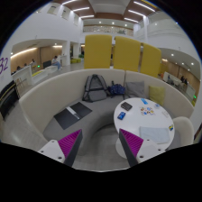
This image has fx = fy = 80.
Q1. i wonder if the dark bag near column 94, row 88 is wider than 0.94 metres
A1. No

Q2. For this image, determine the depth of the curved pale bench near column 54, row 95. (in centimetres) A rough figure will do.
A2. 94 centimetres, roughly.

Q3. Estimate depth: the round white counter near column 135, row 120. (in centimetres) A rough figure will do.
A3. Approximately 72 centimetres.

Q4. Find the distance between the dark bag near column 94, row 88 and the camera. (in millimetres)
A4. It's roughly 1349 millimetres from the lens.

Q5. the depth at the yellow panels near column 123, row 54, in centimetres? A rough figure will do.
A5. About 137 centimetres from the camera.

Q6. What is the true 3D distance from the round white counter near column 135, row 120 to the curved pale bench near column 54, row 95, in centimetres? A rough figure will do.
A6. 104 centimetres or so.

